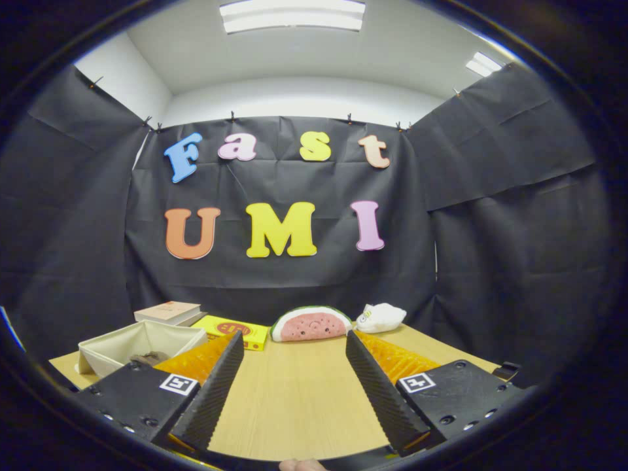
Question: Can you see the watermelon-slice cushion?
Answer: yes

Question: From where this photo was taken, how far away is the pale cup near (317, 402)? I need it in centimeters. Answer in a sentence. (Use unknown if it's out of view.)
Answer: unknown

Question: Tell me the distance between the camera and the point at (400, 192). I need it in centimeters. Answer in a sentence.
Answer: It's about 117.8 cm away.

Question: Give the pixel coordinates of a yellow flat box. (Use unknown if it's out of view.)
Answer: (252, 333)

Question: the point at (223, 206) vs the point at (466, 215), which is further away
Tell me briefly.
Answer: The point at (223, 206).

